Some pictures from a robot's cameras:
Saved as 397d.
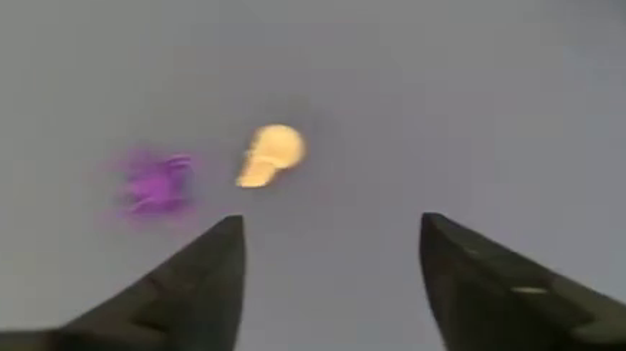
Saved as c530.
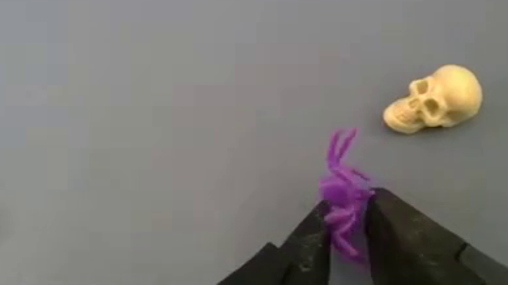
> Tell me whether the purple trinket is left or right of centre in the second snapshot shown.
right
